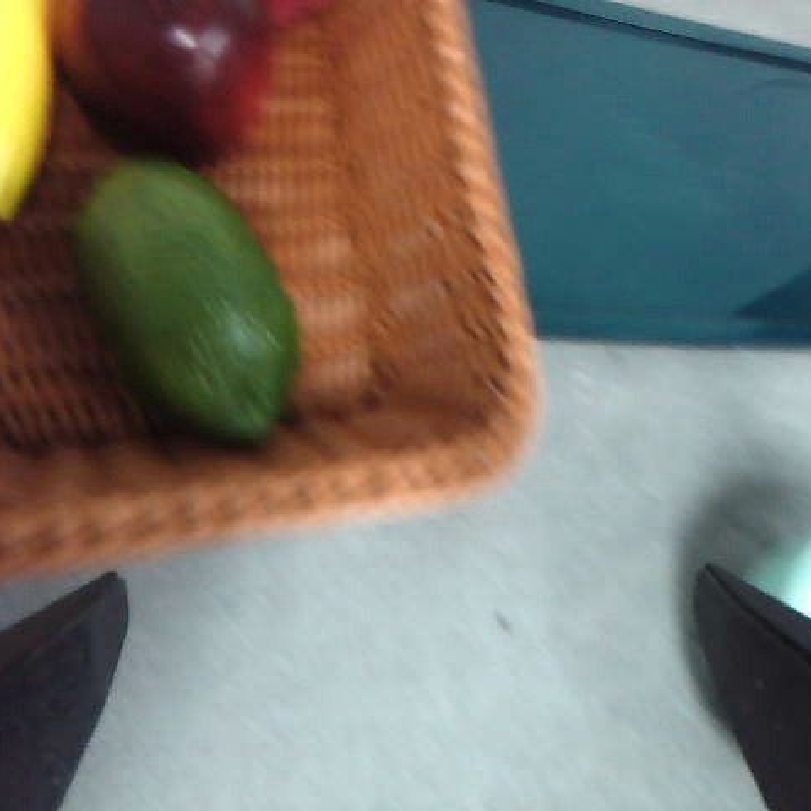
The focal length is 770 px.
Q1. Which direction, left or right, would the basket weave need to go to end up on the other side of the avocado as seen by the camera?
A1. right

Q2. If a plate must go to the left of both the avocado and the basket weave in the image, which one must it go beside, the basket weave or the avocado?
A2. the basket weave

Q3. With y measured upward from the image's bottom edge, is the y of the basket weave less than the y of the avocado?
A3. yes

